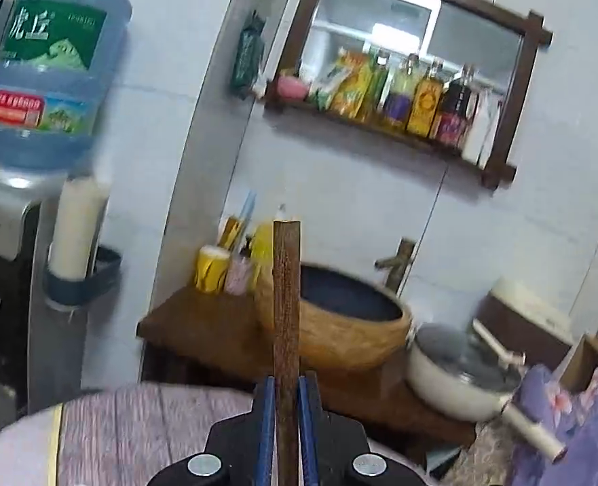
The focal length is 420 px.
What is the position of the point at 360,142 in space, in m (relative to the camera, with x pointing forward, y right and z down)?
(1.168, 0.176, -0.291)

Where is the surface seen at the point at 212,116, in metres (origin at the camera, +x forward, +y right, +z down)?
(0.907, -0.195, -0.291)

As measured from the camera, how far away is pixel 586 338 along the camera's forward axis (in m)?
1.153

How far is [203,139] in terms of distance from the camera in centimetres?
91.3

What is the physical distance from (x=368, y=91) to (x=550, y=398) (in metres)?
0.891

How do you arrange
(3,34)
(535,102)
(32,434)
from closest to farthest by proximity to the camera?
1. (32,434)
2. (3,34)
3. (535,102)

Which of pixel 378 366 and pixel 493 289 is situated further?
pixel 493 289

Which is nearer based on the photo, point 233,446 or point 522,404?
point 233,446

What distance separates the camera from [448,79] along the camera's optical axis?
3.389 ft

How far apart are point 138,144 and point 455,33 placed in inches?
36.81

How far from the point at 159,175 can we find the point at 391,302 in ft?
2.117

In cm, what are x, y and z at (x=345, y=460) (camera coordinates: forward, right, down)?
(7.9, 1.0, 4.6)

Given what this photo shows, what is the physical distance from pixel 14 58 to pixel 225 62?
451 mm

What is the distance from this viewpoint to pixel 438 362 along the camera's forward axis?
813mm

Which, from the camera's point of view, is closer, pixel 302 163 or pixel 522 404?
pixel 522 404

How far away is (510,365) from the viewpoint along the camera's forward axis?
2.837 ft

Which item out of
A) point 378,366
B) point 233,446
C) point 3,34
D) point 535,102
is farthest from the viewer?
point 535,102

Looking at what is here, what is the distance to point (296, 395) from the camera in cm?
11.0

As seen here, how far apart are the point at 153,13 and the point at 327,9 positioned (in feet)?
1.825

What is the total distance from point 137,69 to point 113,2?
185mm

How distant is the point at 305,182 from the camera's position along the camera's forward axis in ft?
3.965

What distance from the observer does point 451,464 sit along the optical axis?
2.687 ft

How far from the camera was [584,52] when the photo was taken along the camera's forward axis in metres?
1.005
